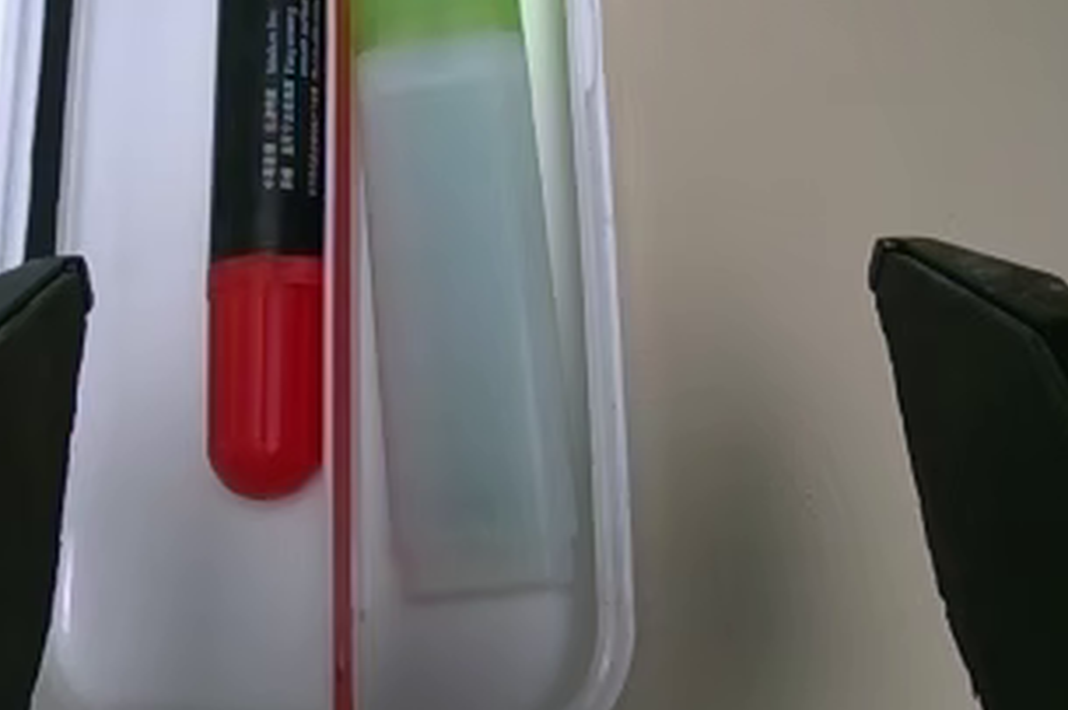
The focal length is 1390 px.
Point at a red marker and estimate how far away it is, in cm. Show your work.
Pixel: (264, 208)
Edge pixels: (214, 109), (322, 110)
Size in pixels = sqrt((322 - 214)^2 + (110 - 109)^2) = 108 px
Real size ≈ 1.6 cm
Depth = focal length * real size / size in pixels = 1390 * 1.6 / 108 = 20.6 cm
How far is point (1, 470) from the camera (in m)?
0.10
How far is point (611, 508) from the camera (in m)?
0.18
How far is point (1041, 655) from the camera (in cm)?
9.1
